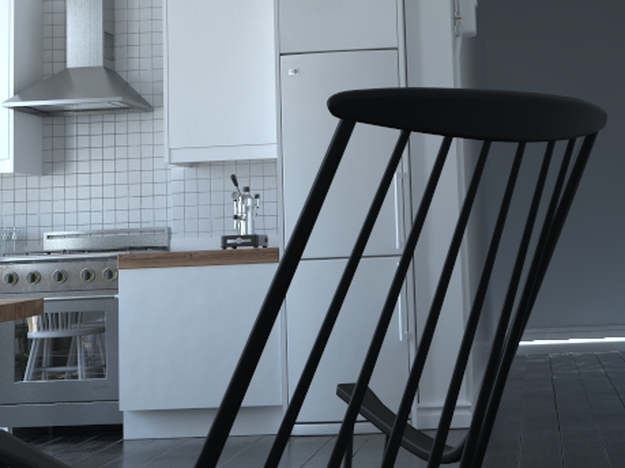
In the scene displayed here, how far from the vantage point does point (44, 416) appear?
20.4 feet

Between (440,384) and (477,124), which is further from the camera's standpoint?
(440,384)

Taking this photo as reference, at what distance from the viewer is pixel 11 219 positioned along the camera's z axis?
6953mm

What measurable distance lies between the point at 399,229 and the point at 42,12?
2.62m

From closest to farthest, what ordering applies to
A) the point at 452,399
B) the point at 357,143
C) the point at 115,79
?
the point at 452,399
the point at 357,143
the point at 115,79

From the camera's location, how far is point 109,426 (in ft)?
21.4

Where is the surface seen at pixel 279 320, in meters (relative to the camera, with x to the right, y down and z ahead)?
(-0.15, 0.40, 5.82)

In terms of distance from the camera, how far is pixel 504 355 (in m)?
1.43

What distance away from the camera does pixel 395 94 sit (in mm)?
1143

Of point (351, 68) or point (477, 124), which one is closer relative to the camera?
point (477, 124)

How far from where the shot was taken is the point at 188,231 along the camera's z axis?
6.62 meters

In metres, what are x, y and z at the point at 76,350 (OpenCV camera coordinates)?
(-1.14, 0.56, 6.19)

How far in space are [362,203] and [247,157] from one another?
77 cm

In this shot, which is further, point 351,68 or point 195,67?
point 195,67

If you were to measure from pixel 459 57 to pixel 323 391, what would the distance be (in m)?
1.75

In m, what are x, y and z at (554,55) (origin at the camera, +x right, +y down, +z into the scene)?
(2.14, -1.57, 10.38)

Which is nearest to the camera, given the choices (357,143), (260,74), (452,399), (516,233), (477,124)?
(477,124)

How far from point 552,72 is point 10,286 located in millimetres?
5719

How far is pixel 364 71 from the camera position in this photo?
573 cm

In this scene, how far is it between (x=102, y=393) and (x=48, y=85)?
165cm

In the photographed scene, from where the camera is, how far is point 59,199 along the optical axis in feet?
22.7

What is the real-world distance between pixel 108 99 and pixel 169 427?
1684mm

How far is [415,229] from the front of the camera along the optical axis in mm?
1216
